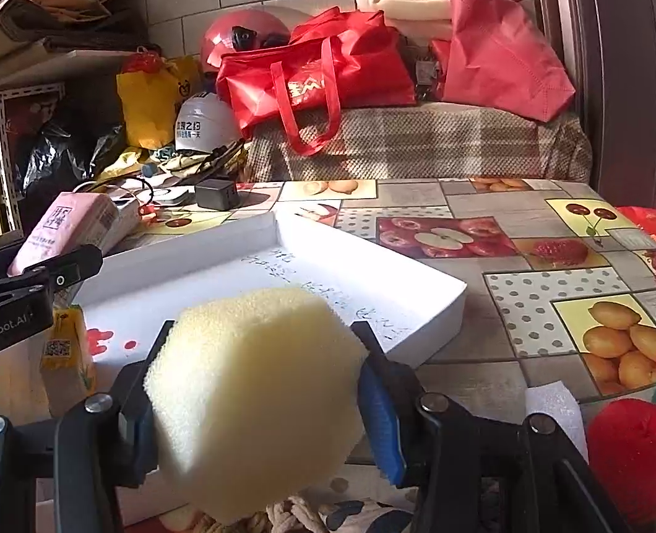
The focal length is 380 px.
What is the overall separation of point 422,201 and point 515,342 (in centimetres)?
32.4

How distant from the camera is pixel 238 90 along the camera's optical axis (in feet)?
2.37

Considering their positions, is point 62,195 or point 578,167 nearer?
point 62,195

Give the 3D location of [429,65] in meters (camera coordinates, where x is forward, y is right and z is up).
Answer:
(0.786, 0.254, 0.459)

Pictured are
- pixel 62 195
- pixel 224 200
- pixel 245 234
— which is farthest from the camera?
pixel 224 200

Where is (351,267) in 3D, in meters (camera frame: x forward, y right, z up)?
(0.347, 0.021, -0.001)

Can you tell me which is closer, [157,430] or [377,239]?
[157,430]

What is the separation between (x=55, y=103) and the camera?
2.994ft

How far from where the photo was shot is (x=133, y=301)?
0.32m

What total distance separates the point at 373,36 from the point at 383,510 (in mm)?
755

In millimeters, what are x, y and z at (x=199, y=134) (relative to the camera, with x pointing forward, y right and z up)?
(855, -309, 323)

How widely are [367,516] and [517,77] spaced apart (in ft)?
2.36

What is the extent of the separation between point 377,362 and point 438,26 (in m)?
0.85

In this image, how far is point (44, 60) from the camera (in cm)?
59.4

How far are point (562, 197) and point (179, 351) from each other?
594 mm

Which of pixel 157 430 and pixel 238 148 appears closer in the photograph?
pixel 157 430

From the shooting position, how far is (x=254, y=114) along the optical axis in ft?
2.36

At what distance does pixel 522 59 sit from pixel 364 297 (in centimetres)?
58.3

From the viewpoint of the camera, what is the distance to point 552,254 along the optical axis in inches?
14.47

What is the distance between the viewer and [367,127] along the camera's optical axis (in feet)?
2.34

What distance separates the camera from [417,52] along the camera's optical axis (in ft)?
2.61

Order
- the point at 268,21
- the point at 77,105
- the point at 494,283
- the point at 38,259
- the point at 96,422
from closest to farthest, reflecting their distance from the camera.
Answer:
1. the point at 96,422
2. the point at 38,259
3. the point at 494,283
4. the point at 268,21
5. the point at 77,105

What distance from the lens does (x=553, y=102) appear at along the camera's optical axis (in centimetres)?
56.8
